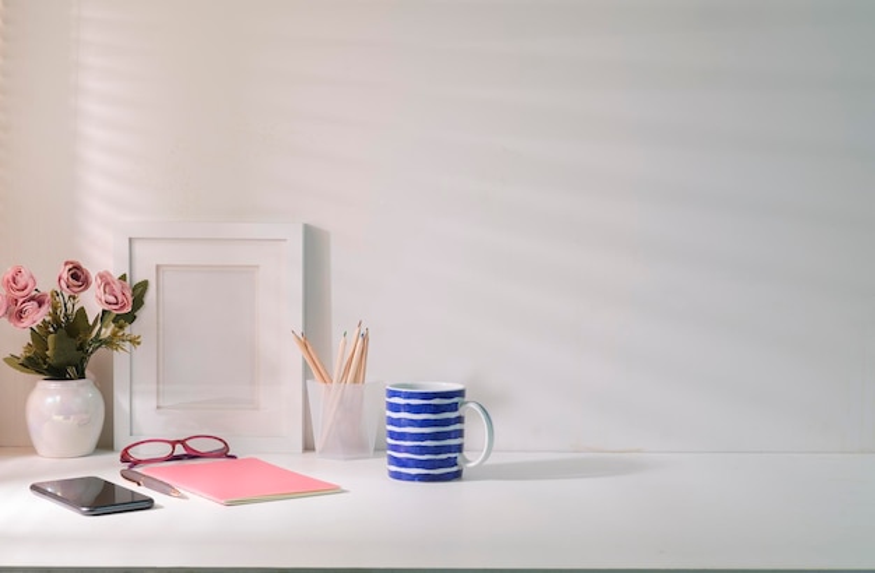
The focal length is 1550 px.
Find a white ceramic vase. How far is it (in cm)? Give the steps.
Location: (64, 417)
Edge pixels: (51, 456), (80, 379)
Span in pixels = √((80 − 51)² + (456 − 379)²) = 82 px
True span ≈ 9.3 cm
Distance from the camera = focal length × true span ÷ span in pixels = 1550 × 9.3 ÷ 82 = 175.8 cm
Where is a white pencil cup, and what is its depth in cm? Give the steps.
Location: (345, 418)
Edge pixels: (340, 459), (350, 383)
Span in pixels = √((350 − 340)² + (459 − 383)²) = 77 px
True span ≈ 8.6 cm
Distance from the camera = focal length × true span ÷ span in pixels = 1550 × 8.6 ÷ 77 = 173.1 cm
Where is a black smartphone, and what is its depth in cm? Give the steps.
Location: (92, 495)
Edge pixels: (31, 488), (154, 503)
Span in pixels = √((154 − 31)² + (503 − 488)²) = 124 px
True span ≈ 12.2 cm
Distance from the camera = focal length × true span ÷ span in pixels = 1550 × 12.2 ÷ 124 = 152.5 cm
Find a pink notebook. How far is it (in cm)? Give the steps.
Location: (239, 481)
Edge pixels: (140, 470), (340, 488)
Span in pixels = √((340 − 140)² + (488 − 470)²) = 201 px
True span ≈ 20.8 cm
Distance from the camera = focal length × true span ÷ span in pixels = 1550 × 20.8 ÷ 201 = 160.4 cm
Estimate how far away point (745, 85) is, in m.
1.835
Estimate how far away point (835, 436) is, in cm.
184.3
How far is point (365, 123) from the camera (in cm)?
183.0
